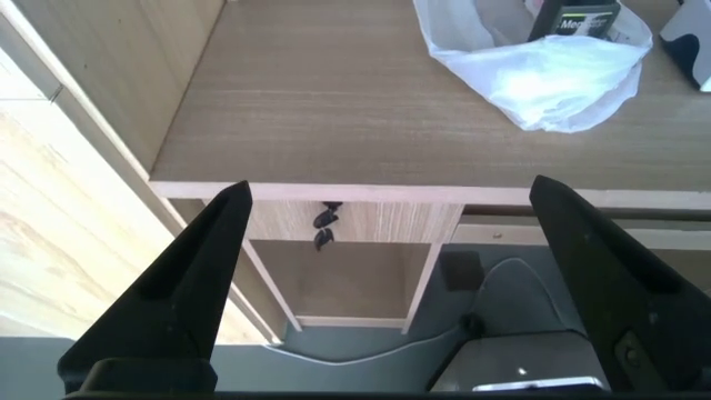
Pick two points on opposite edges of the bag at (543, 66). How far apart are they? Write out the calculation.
True span ≈ 21.9 cm
Opposite edges: (438, 62), (640, 70)
Span in the image = √((640 − 438)² + (70 − 62)²) = 202 px
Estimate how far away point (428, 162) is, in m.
0.371
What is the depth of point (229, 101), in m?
0.415
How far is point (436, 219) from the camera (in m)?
0.442
